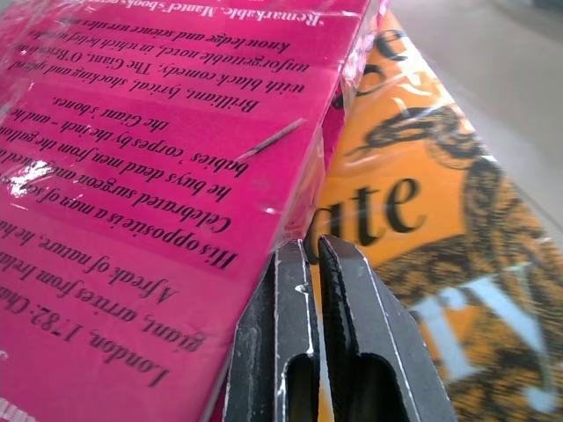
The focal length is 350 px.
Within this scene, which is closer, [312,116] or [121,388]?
[121,388]

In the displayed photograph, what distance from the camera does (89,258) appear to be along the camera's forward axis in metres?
0.10

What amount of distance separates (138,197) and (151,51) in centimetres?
6.6

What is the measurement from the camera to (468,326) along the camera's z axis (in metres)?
0.10

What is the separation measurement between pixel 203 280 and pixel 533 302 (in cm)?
9.6

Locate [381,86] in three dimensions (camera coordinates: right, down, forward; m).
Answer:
(0.043, -0.052, 0.142)

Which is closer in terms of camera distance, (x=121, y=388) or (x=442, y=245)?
(x=121, y=388)

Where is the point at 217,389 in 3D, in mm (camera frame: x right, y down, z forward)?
(-14, 43, 82)

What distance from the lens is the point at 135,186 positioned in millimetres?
112

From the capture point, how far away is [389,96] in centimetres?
14.0

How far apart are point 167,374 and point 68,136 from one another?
3.73 inches

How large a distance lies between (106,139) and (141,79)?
0.092 feet

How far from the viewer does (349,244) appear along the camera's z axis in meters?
0.09

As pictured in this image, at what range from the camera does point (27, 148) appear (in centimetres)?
12.7

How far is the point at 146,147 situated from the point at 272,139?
0.145 feet

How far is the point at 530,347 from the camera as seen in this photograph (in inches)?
3.74

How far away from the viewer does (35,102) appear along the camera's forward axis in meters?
0.14

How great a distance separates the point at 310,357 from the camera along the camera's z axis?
0.197 ft

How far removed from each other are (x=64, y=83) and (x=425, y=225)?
150 millimetres

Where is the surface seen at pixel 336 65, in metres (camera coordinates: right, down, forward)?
(0.021, -0.050, 0.119)
